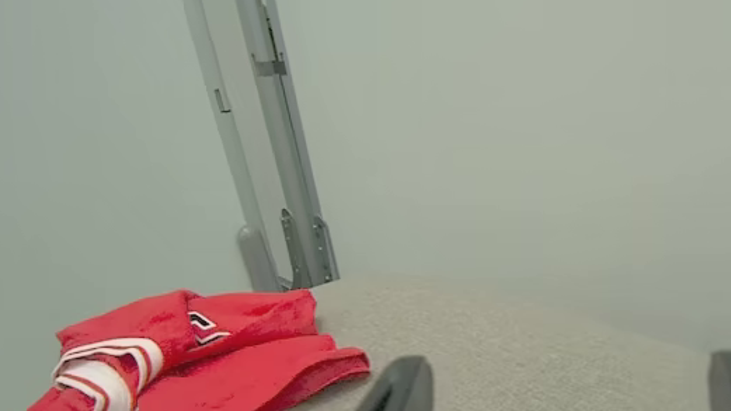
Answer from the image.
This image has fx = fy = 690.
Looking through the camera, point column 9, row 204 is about 102.3 cm away.
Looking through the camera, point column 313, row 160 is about 127.1 cm away.
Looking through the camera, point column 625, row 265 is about 80.2 cm away.
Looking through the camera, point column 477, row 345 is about 48.6 cm away.
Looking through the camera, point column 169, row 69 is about 112.3 cm away.
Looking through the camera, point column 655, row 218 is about 74.8 cm away.
